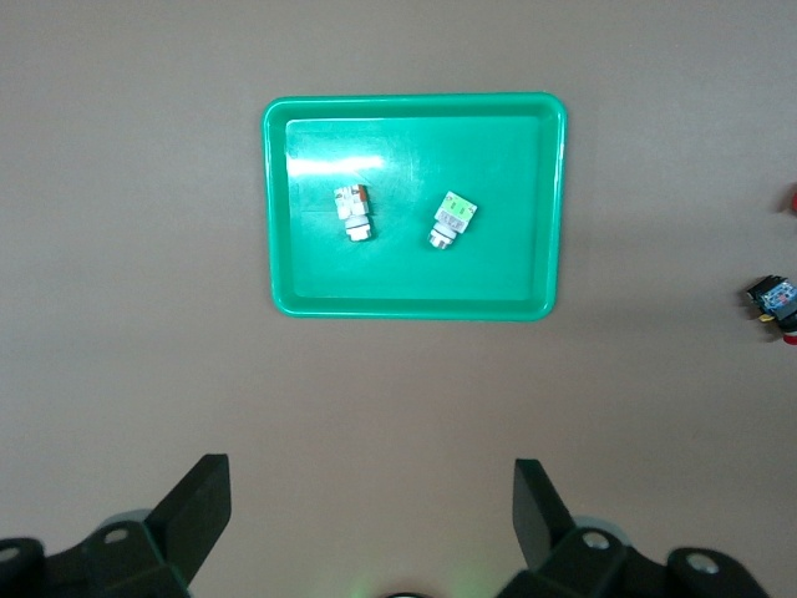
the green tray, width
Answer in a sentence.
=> I'd estimate 0.335 m.
